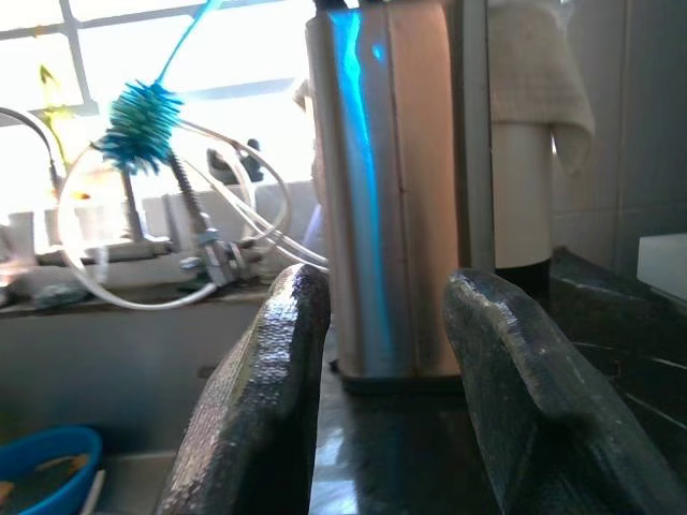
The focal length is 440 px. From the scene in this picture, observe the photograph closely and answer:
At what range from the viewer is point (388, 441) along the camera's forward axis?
229 millimetres

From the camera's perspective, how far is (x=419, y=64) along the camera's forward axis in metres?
0.240

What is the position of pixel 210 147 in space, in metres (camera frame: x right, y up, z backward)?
(-0.182, 0.140, -0.593)

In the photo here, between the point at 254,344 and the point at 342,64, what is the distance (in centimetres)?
22.0

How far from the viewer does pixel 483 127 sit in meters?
0.249

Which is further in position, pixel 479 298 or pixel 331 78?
pixel 331 78

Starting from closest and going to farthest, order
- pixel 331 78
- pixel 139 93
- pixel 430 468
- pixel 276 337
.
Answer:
pixel 276 337
pixel 430 468
pixel 331 78
pixel 139 93

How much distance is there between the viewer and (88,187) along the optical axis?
563 millimetres

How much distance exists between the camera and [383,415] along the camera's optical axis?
0.832ft

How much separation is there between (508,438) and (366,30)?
0.765ft

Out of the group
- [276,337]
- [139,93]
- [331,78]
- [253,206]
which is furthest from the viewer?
[253,206]

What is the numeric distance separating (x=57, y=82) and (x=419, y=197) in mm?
571

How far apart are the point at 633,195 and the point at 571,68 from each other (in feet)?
0.873

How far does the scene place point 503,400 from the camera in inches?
2.66

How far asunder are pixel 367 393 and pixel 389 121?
173 millimetres

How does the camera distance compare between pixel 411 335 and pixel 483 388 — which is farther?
pixel 411 335

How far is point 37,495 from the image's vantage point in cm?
51.5

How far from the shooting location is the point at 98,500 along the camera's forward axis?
1.660 feet

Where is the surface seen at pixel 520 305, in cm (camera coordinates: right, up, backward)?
(3.1, -1.0, -7.3)

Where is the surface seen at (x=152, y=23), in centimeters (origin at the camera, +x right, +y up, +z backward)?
(-24.7, 29.5, -55.5)

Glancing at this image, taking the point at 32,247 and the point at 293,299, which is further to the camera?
the point at 32,247

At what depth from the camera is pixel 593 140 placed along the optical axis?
373 mm

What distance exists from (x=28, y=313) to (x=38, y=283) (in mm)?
60
